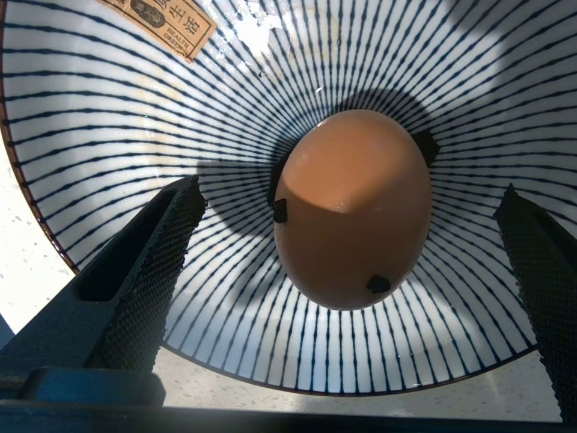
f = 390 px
### Find the real distance, not the image one, between the point at [199, 165] and the point at [132, 91]. Reply in plain English.
The point at [132, 91] lies at a distance from the point at [199, 165] of about 0.030 metres.

### Find the real distance, not the image one, between the point at [427, 182] and the point at [44, 97]. Reply in plain English.
The point at [44, 97] lies at a distance from the point at [427, 182] of about 0.105 metres.

### Find the real distance, not the image one, between the point at [315, 398] and the point at [256, 29]. Reply in plain English.
The point at [256, 29] lies at a distance from the point at [315, 398] of about 0.193 metres.

### depth check: the point at [315, 398] beyond the point at [199, 165]? (yes/no)
yes

### Work out how far the point at [132, 91] is from the camera's viewpoint. Reply in plain English.
The estimated depth of the point at [132, 91] from the camera is 0.117 metres.

### Guess how far the point at [44, 97] is from the lens. Reply in plain English.
Looking through the camera, the point at [44, 97] is about 0.108 metres away.

### Of the point at [256, 29] and the point at [18, 208], which is a longer way from the camera? Reply in plain English.
Between the point at [18, 208] and the point at [256, 29], the one that lies farther from the camera is the point at [18, 208].

### I want to know how far the point at [427, 182] is from the camera. Reply in plain English.
In camera coordinates, the point at [427, 182] has a depth of 0.099 metres.

